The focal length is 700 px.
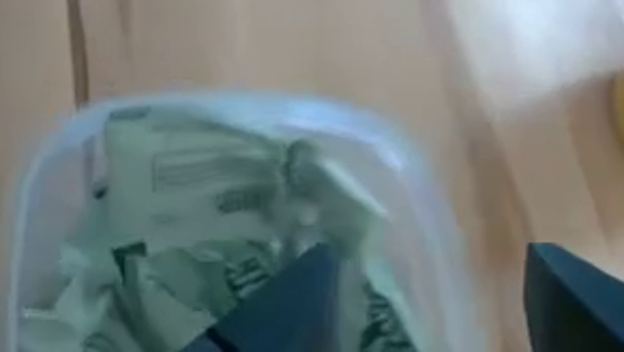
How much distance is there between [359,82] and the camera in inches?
8.70

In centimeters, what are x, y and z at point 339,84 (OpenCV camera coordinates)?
(0.9, -2.8, 21.7)

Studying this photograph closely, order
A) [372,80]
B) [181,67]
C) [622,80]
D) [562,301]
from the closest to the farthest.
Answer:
1. [562,301]
2. [181,67]
3. [372,80]
4. [622,80]

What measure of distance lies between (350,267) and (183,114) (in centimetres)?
4.2

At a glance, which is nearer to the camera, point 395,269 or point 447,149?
point 395,269

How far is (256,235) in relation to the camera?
0.441 feet

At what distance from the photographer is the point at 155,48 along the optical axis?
0.194 metres

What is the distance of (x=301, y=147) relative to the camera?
133mm

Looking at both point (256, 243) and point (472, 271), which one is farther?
point (472, 271)

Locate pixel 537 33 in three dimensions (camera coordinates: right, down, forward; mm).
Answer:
(90, -57, 269)

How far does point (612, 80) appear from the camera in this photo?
281mm

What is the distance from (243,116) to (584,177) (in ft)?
0.538

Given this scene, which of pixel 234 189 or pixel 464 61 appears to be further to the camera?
pixel 464 61

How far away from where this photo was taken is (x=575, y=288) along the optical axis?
0.088m

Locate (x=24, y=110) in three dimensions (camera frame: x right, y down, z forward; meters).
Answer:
(-0.068, -0.016, 0.173)

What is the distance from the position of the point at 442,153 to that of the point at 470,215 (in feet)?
0.072

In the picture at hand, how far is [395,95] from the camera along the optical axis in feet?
0.741

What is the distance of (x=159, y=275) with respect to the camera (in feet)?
0.419

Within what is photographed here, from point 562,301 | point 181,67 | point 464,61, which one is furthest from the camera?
point 464,61

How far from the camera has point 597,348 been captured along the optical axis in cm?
8.0

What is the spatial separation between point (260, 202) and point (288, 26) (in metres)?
0.097

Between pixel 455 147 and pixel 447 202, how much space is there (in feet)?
0.070
